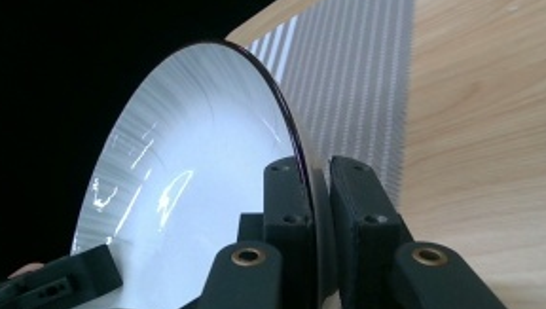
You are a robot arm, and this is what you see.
Depth estimate for the spot at (467,160), please. Answer: Relative to the camera, the spot at (467,160) sits at a depth of 23 cm.
Report the point-to-point distance between the spot at (529,296) and the spot at (427,59). Answer: The spot at (427,59) lies at a distance from the spot at (529,296) of about 17 cm.
Nearer to camera: the spot at (490,59), or the spot at (529,296)? Answer: Looking at the spot at (490,59) and the spot at (529,296), what sits nearer the lens is the spot at (529,296).
8 cm — is the spot at (143,148) closer than that to the camera? Answer: No.
Please report the distance between the lens and the spot at (137,262). Answer: The camera is separated from the spot at (137,262) by 20 cm.
